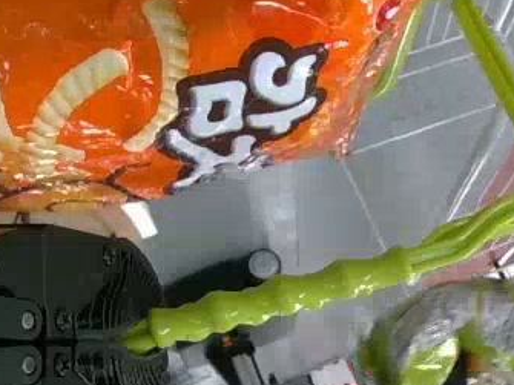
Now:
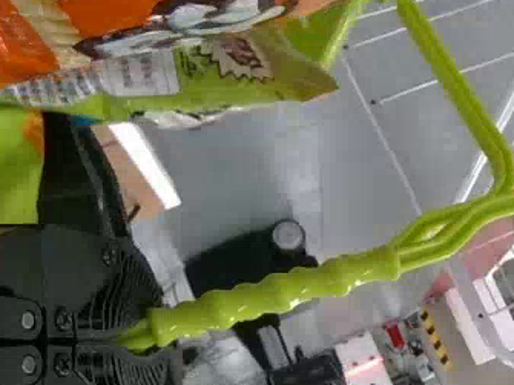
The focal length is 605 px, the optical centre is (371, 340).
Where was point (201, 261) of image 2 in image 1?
[177, 289]
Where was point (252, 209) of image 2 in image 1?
[228, 239]
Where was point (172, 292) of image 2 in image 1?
hidden
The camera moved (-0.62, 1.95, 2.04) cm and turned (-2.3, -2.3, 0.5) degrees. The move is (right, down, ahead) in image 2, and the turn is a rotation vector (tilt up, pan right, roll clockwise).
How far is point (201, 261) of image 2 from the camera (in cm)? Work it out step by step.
Same point in image 1: (177, 289)
Lens distortion: small
Without the rotation = (177, 289) rotated by (2.3, 2.3, -0.5) degrees = (202, 267)
Disparity in y = 267 − 261 = 6 px, too small to triangulate
Depth ≈ 278.5 cm
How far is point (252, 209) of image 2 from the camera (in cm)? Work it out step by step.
Same point in image 1: (228, 239)
Lens distortion: small
Without the rotation = (228, 239) rotated by (2.3, 2.3, -0.5) degrees = (251, 216)
Disparity in y = 216 − 209 = 7 px, too small to triangulate
Depth ≈ 251.1 cm
